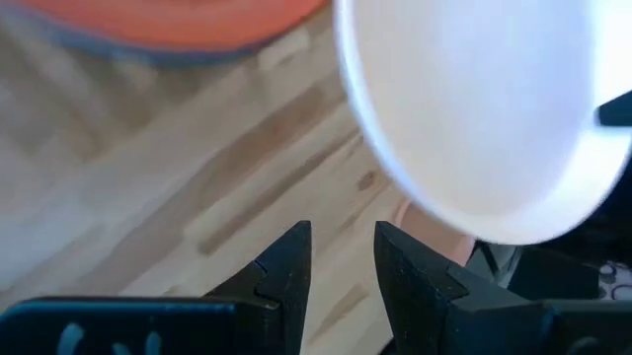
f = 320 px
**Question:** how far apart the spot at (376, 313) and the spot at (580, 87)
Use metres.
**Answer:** It comes to 0.413 metres.

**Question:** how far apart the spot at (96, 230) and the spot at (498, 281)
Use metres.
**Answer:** It comes to 2.512 metres.

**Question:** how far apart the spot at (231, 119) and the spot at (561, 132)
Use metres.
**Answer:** It comes to 0.291 metres.

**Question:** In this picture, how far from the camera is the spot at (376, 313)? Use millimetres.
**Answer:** Its depth is about 498 millimetres.

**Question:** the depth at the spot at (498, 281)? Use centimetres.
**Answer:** Depth: 222.5 centimetres.

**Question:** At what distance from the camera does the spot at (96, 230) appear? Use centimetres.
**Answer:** Its depth is about 30.4 centimetres.

